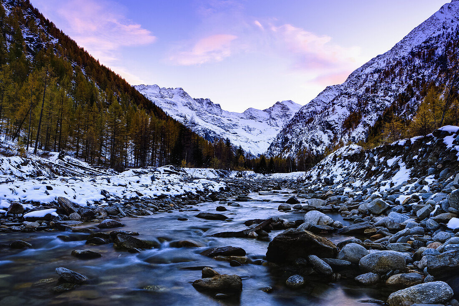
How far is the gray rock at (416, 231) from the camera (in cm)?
571.5
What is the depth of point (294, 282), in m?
3.96
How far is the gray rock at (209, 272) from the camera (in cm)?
421.1
